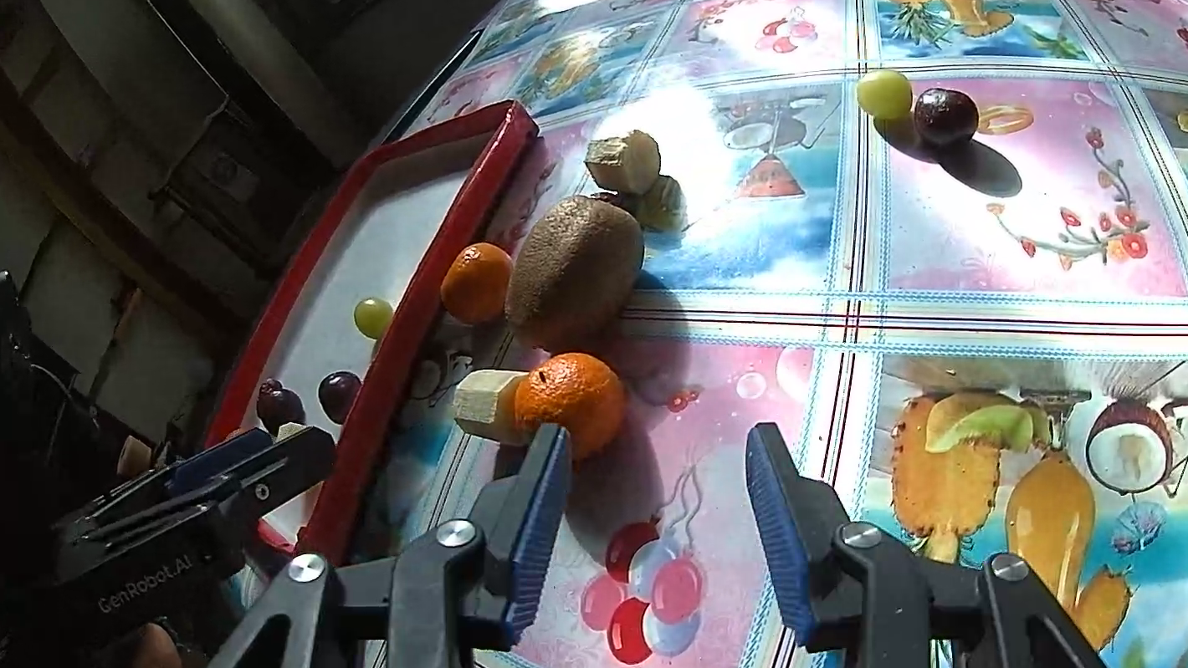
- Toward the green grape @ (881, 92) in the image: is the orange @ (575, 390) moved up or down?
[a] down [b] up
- [b] up
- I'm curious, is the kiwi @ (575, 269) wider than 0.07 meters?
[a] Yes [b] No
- [b] No
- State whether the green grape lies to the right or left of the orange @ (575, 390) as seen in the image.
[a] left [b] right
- [b] right
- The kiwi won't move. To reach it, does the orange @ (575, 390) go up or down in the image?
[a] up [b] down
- [a] up
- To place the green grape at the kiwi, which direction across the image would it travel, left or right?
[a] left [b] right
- [a] left
